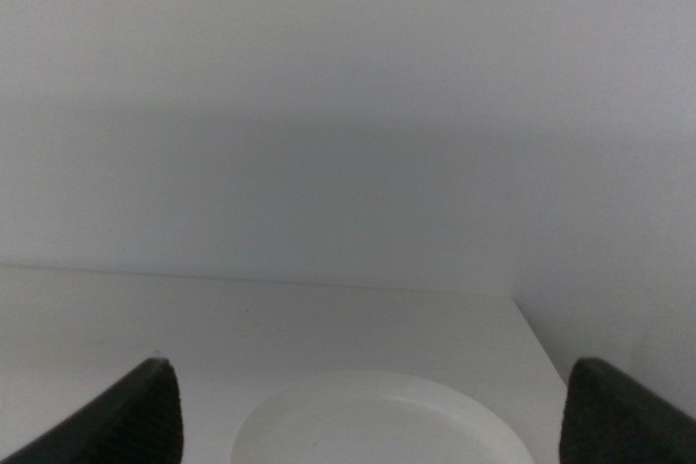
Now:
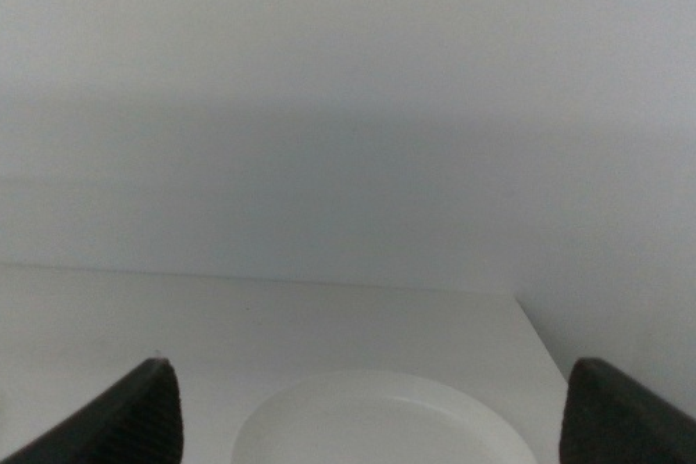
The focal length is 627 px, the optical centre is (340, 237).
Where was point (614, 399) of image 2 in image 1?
on the gripper
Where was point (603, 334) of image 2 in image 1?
[602, 334]
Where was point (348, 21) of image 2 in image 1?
[346, 23]
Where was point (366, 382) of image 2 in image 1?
[364, 383]
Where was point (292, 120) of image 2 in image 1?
[290, 121]
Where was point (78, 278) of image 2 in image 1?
[77, 280]
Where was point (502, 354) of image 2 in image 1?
[500, 355]
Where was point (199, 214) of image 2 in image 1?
[198, 216]
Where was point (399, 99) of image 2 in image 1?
[397, 100]
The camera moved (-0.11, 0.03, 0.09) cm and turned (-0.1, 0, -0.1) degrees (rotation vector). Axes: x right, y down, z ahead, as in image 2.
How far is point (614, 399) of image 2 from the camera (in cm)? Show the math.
Match in image 1: it moves with the camera, so can't triangulate
Depth by eye: about 9.9 cm
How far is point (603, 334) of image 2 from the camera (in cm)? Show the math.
Match in image 1: (602, 334)
Lens distortion: small
Corrected for the turn = (602, 334) rotated by (0.1, 0, 0.1) degrees = (602, 333)
Disparity in x = 602 - 603 = -1 px, too small to triangulate
Depth by eye: about 70.8 cm
